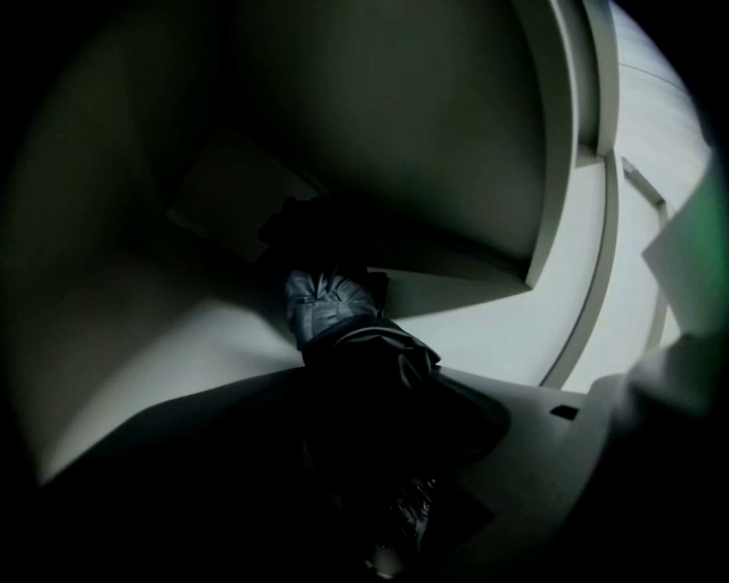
Need the farther of the spot at pixel (505, 306) and the spot at pixel (515, 377) from the camera.
The spot at pixel (505, 306).
Does the pale compartment floor @ (489, 331) appear closer to the camera than the spot at pixel (432, 314) in this picture? Return a boolean.
True
Camera distance of the spot at pixel (486, 335)?
13.6 cm.
Guess how far the spot at pixel (510, 289) is from the lens.
13.1 cm.
Please tell me the depth of the spot at pixel (473, 292) as seen from the camera.
15.2 cm.
